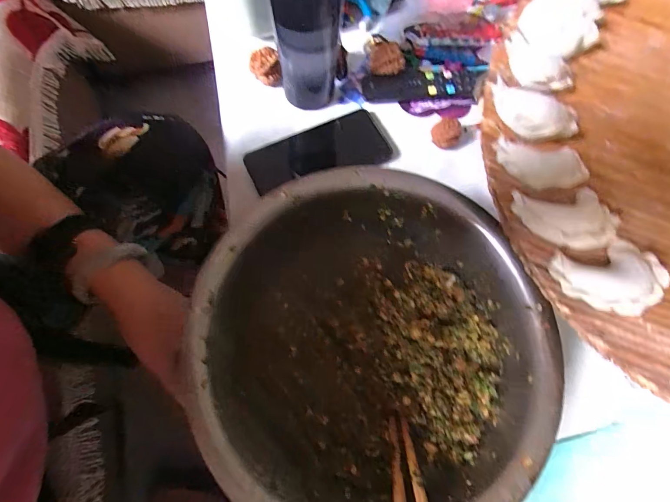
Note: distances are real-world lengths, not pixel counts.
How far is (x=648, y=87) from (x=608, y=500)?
1.158 ft

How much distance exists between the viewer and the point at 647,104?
25.8 cm

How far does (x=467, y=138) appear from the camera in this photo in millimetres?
415

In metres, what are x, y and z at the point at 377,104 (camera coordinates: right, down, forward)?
(0.055, -0.187, 0.426)

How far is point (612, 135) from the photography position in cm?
25.3

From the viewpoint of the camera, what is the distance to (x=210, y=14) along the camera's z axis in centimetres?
57.7

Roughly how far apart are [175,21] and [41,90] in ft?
1.276

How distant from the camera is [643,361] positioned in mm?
201

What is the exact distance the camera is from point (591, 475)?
30.2cm

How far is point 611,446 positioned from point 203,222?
0.513 meters

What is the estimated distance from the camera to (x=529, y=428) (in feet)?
0.758

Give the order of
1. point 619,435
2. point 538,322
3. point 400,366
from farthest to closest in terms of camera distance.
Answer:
1. point 619,435
2. point 400,366
3. point 538,322

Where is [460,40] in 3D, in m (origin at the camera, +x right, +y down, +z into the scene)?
(0.171, -0.288, 0.457)

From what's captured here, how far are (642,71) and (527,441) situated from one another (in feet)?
0.978

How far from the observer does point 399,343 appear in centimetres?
28.5

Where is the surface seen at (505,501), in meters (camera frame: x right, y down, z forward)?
(0.108, 0.160, 0.213)

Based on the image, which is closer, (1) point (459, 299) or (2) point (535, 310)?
(2) point (535, 310)

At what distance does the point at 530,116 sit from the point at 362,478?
296 mm

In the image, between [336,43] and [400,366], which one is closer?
[400,366]

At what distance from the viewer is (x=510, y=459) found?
8.91 inches

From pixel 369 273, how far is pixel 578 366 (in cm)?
23.1

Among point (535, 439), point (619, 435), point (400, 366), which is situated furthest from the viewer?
point (619, 435)

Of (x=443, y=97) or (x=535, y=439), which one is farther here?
(x=443, y=97)
